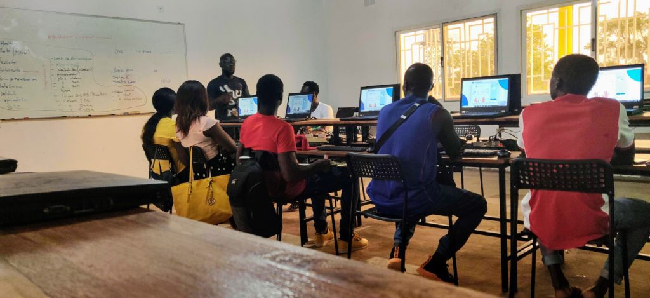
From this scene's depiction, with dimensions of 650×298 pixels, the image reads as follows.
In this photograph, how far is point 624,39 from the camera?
5.38m

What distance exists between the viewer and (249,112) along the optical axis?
5.25 meters

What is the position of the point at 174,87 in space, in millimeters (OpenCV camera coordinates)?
(-1824, -745, 6098)

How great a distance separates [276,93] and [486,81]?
1.52 m

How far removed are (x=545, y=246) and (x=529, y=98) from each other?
4.39 metres

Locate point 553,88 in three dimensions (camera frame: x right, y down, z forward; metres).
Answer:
(0.99, -0.26, 2.19)

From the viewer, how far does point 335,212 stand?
347 centimetres

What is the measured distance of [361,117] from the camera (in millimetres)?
3824

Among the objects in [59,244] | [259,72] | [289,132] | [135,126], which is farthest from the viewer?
[259,72]

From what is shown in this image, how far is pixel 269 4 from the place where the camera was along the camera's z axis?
721cm

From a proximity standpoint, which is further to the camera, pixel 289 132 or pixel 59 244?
pixel 289 132

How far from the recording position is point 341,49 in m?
7.94

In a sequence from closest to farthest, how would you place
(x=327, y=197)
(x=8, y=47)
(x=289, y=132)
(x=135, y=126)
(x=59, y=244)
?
1. (x=59, y=244)
2. (x=289, y=132)
3. (x=327, y=197)
4. (x=8, y=47)
5. (x=135, y=126)

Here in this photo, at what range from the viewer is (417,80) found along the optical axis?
2.59 meters

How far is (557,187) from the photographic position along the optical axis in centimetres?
195

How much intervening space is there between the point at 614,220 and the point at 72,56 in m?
5.14

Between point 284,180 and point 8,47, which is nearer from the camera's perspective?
point 284,180

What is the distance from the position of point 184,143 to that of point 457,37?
180 inches

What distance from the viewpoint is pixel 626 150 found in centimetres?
224

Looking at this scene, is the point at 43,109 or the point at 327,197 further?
the point at 43,109

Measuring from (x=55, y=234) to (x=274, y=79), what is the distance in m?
2.20

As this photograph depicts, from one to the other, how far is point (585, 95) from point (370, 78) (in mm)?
5563

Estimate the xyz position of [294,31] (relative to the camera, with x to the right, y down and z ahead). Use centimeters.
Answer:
(-45, -177, 759)
